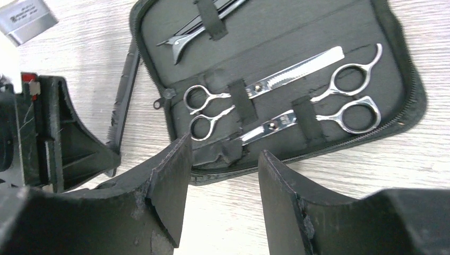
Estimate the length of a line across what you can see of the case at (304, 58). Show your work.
Actual span ≈ 21.1 cm
Edges: (160, 95), (403, 33)
Apparent span = √((403 − 160)² + (95 − 33)²) = 251 px
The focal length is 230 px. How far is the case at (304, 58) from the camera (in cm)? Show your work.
Distance from the camera = focal length × actual span ÷ apparent span = 230 × 21.1 ÷ 251 = 19.3 cm
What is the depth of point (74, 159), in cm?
21.3
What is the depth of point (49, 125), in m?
0.18
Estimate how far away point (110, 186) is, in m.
0.08
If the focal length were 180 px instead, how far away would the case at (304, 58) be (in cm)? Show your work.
Distance from the camera = focal length × actual span ÷ apparent span = 180 × 21.1 ÷ 251 = 15.1 cm
